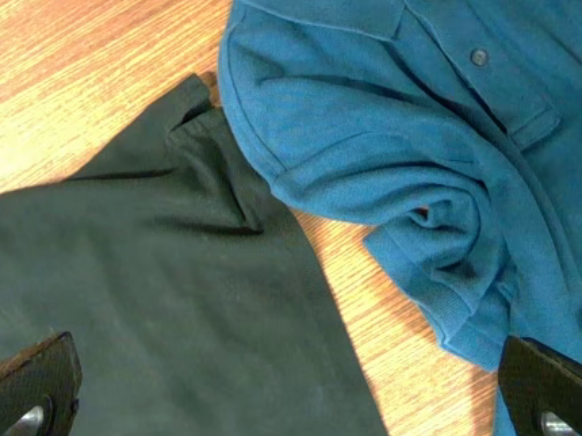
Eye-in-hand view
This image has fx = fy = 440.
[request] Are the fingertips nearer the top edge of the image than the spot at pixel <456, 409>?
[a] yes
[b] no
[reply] a
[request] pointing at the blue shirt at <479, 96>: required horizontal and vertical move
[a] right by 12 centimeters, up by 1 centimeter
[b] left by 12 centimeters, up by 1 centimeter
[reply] a
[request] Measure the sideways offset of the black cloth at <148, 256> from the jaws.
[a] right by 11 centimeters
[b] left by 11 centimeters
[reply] b
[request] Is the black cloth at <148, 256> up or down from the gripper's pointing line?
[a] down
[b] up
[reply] a
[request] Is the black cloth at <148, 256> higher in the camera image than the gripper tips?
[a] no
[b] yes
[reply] b
